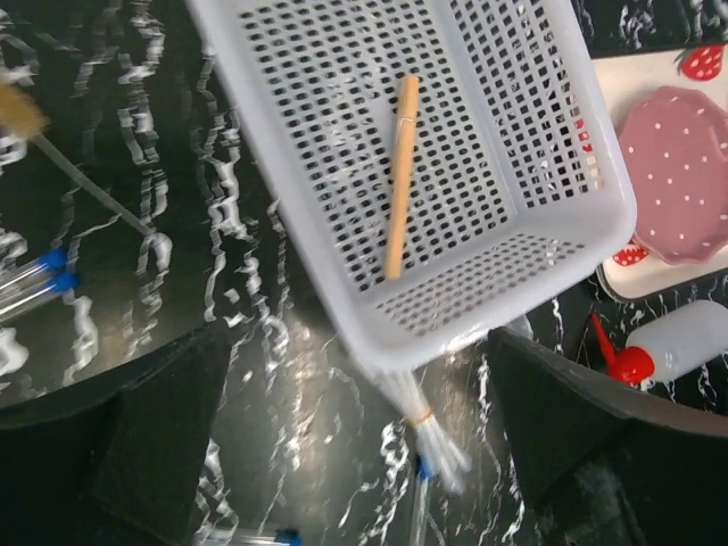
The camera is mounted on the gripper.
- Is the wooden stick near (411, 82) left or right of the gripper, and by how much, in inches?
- 1.6 inches right
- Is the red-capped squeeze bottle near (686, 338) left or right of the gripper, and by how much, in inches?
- 12.9 inches right
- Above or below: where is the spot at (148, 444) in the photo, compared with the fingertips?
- below
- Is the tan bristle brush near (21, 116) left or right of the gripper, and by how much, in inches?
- 9.6 inches left
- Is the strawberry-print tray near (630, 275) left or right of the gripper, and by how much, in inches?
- 11.4 inches right
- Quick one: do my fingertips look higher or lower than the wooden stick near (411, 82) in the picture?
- lower
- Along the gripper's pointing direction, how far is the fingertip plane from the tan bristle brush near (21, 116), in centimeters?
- 20.5 centimeters
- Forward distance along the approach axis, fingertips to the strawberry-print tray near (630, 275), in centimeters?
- 23.3 centimeters
